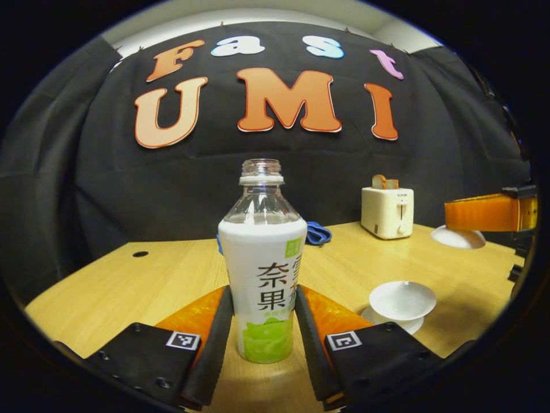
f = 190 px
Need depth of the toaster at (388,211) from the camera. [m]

~0.460m.

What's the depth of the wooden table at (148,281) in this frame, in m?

~0.288m.

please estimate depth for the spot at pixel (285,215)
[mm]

~104mm.

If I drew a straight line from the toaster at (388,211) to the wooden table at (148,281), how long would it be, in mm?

~638mm.

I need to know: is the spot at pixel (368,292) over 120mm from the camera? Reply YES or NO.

YES.

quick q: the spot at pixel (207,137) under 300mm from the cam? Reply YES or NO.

NO.

